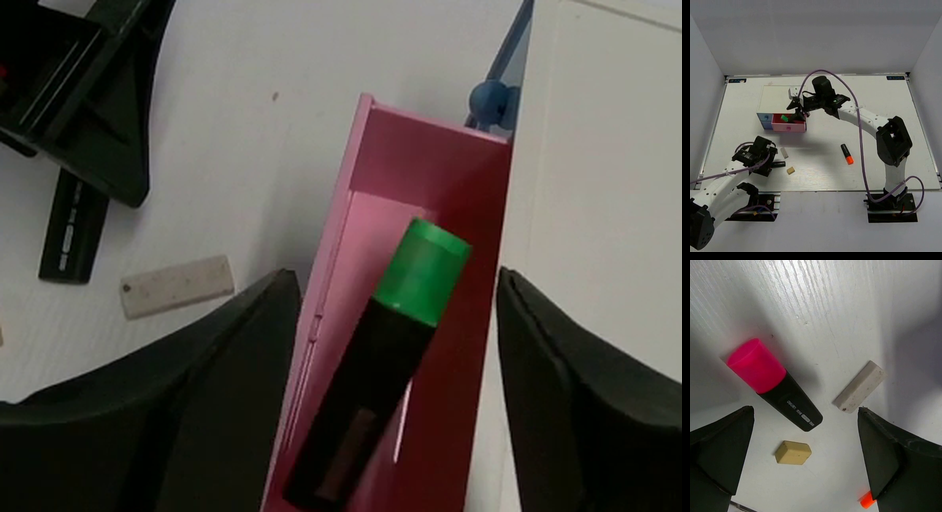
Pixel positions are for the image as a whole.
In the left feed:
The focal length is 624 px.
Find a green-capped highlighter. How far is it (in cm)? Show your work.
Position in the image: (381, 366)
Opposite edges: (306, 510), (444, 231)
Span in pixels = √((444 - 306)² + (510 - 231)²) = 311 px
Real span ≈ 10.5 cm
Distance = focal length × real span / span in pixels = 624 × 10.5 / 311 = 21.1 cm
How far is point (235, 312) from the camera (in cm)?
11.3
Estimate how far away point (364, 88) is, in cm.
40.1
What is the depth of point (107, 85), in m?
0.252
